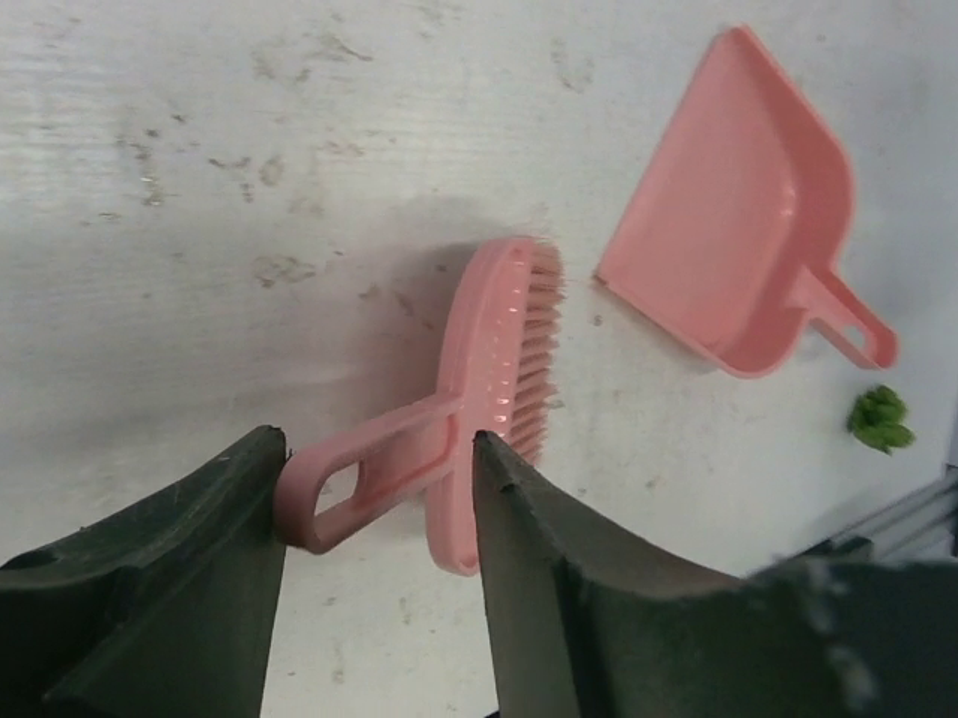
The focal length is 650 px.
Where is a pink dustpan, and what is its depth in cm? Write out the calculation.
Location: (719, 261)
Edges: (719, 363), (834, 140)
Size in the image = sqrt((834 - 719)^2 + (363 - 140)^2) = 251 px
Real size ≈ 13.0 cm
Depth = focal length * real size / size in the image = 650 * 13.0 / 251 = 33.7 cm
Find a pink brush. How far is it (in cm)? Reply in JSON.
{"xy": [433, 467], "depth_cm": 17.7}
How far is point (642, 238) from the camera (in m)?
0.312
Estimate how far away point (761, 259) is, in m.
0.369
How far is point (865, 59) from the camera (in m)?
0.387
